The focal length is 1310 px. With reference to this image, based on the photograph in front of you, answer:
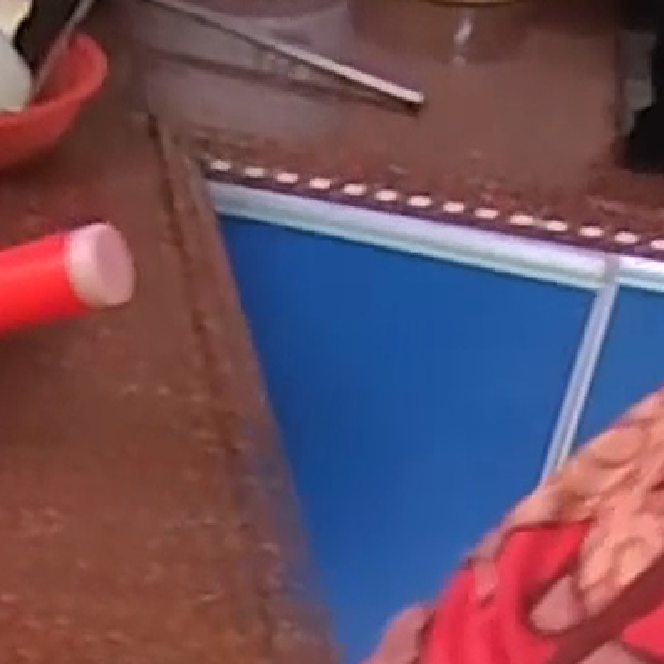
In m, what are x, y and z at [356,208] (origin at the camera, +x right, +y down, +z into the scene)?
(0.018, -0.091, 0.965)

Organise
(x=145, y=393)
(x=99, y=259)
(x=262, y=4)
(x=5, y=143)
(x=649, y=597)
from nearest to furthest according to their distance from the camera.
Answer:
(x=649, y=597)
(x=99, y=259)
(x=145, y=393)
(x=5, y=143)
(x=262, y=4)

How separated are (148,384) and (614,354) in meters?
0.437

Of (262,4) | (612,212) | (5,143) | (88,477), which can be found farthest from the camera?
(262,4)

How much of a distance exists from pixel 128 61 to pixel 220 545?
577 millimetres

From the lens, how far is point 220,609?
0.592 m

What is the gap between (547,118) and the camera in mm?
1179

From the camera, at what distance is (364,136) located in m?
1.065

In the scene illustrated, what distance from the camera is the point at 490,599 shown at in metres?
0.315

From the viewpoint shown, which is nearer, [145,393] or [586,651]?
[586,651]

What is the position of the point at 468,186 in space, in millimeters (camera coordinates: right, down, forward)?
(98, -104, 942)

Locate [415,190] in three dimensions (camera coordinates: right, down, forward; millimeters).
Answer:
(59, -102, 942)

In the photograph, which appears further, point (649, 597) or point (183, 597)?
point (183, 597)

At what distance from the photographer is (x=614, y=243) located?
954 mm

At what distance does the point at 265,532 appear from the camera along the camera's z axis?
63.0 centimetres

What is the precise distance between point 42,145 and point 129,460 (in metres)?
0.268

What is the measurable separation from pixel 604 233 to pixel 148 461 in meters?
0.424

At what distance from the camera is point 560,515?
0.317 metres

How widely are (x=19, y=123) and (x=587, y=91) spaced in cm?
59.3

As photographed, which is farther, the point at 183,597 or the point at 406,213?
the point at 406,213

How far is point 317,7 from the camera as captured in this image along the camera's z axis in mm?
1265

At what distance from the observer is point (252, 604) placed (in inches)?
23.40

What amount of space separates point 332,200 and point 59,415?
335 mm
